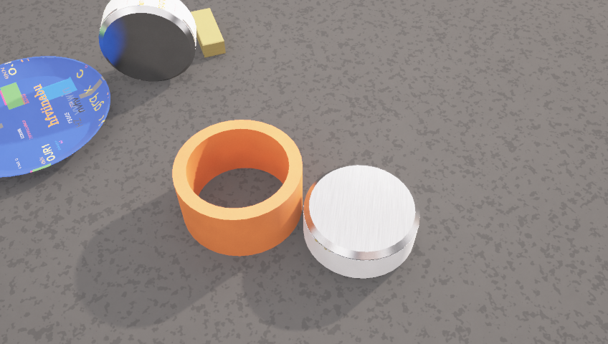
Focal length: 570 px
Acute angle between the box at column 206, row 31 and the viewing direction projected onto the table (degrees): 20
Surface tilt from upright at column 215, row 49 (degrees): 0
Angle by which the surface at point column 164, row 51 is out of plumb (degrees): 0
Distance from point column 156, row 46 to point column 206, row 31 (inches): 3
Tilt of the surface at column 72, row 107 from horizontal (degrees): 0
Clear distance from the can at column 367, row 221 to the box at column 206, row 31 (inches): 8
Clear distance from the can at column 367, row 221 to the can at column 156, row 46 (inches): 7
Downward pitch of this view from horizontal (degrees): 51
